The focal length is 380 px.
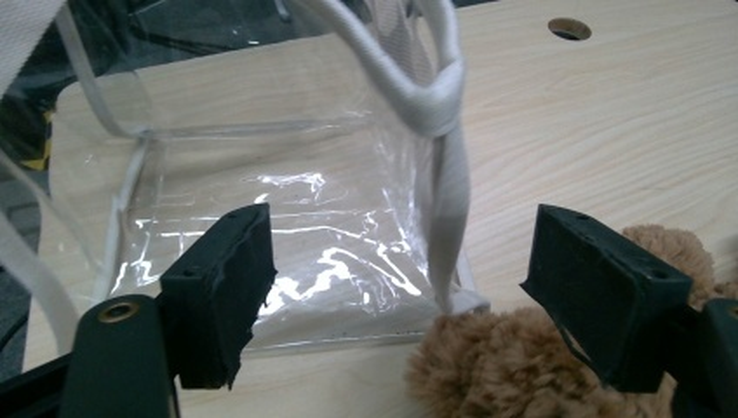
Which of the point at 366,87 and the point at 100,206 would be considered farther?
the point at 366,87

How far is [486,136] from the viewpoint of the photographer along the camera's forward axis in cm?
34.0

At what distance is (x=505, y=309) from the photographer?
0.251 m

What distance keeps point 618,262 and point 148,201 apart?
1.031 feet

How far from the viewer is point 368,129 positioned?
33.9 centimetres

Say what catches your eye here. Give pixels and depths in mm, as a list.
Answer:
- bag [288, 209]: 292 mm

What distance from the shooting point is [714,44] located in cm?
43.1

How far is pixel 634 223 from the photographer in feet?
0.952

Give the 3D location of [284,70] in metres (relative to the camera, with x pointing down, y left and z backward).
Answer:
(-0.142, 0.087, -0.387)

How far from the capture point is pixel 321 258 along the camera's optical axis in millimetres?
269

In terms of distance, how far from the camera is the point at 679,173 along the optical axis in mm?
320

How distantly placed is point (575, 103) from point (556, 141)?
0.205ft

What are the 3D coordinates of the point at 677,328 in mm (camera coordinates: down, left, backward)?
(21, -53, -65)

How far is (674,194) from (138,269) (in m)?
0.418

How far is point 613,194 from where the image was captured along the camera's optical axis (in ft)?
1.006

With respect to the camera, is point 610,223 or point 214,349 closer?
point 214,349

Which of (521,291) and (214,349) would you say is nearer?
(214,349)

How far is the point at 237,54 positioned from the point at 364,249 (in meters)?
0.271
